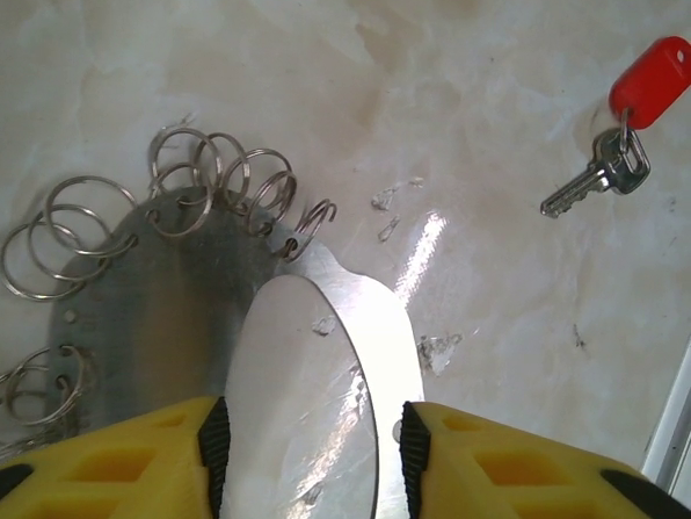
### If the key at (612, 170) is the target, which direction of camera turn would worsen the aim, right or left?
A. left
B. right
A

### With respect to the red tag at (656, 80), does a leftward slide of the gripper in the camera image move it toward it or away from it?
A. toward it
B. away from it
B

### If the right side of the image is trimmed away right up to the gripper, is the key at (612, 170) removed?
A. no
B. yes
B

